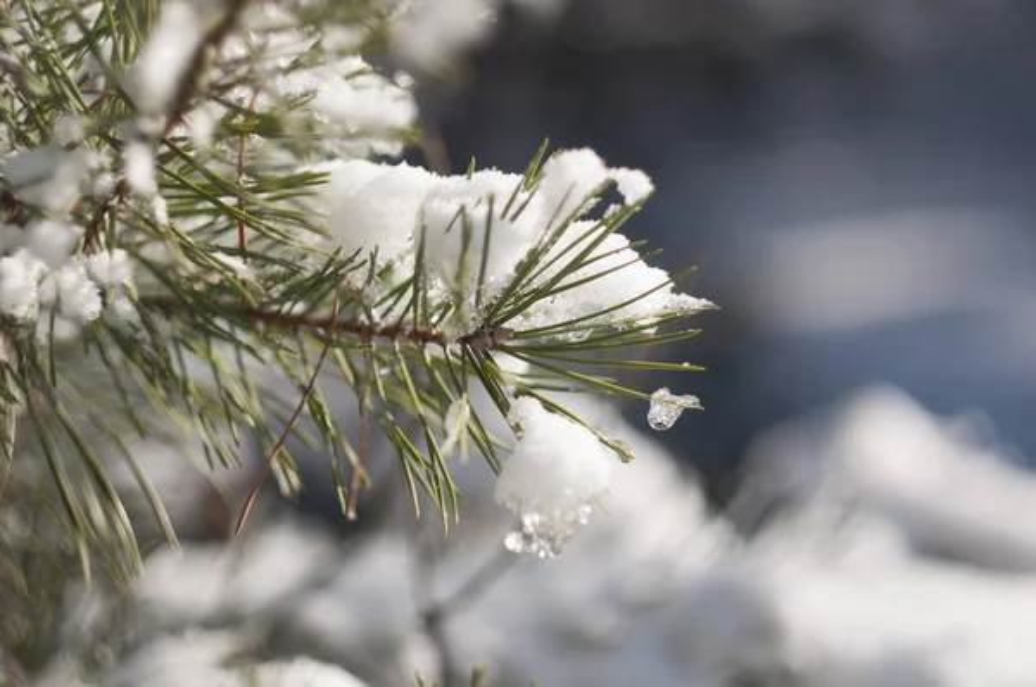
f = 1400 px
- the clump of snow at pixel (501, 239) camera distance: 34 cm
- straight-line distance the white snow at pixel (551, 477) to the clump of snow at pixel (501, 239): 6 cm
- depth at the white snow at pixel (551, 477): 32 cm
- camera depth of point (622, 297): 37 cm
